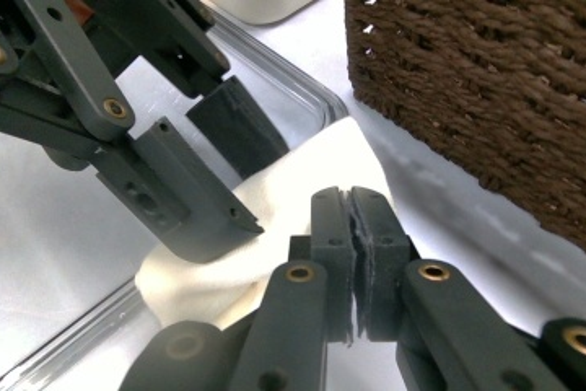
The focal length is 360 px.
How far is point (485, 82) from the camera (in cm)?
12.0
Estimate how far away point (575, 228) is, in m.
0.124
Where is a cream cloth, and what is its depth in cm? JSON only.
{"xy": [209, 292], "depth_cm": 9.4}
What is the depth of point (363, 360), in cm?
12.0
